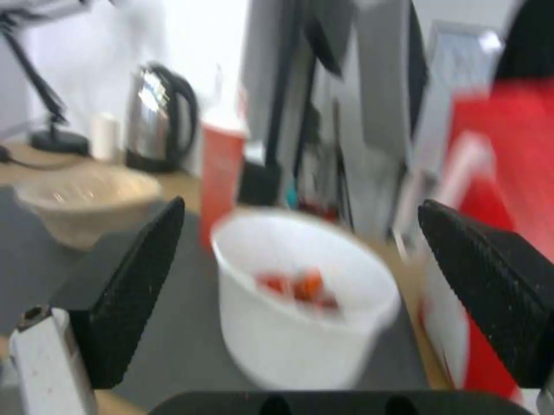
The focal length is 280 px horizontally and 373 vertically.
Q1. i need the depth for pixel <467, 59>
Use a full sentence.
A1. The camera is separated from pixel <467, 59> by 256.7 cm.

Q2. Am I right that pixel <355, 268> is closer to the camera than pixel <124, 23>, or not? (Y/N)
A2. Y

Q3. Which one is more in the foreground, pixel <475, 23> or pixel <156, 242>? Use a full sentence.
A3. Depth-wise, of pixel <475, 23> and pixel <156, 242>, the nearer is pixel <156, 242>.

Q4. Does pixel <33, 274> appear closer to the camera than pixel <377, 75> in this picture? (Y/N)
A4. Y

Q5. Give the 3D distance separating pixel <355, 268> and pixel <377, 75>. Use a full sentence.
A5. The Euclidean distance from pixel <355, 268> to pixel <377, 75> measures 158.3 cm.

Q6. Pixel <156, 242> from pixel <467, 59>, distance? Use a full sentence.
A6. From pixel <156, 242> to pixel <467, 59> it is 322.0 cm.

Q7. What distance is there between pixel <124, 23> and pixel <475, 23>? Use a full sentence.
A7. The direct distance between pixel <124, 23> and pixel <475, 23> works out to 303.3 cm.

